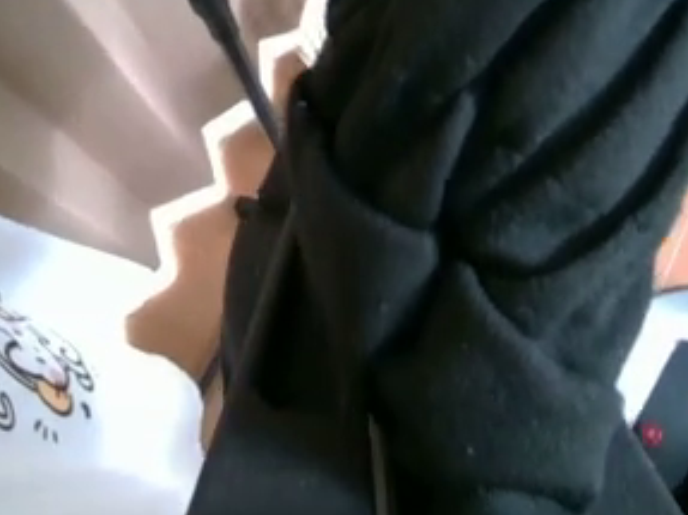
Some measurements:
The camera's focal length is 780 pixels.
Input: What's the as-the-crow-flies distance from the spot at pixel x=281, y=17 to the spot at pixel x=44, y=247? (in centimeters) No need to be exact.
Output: 74 cm
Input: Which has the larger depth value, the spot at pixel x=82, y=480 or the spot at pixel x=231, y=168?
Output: the spot at pixel x=231, y=168
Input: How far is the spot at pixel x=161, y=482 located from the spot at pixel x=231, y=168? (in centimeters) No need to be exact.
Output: 81 cm
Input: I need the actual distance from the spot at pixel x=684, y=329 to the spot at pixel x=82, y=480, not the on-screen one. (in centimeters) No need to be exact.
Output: 78 cm
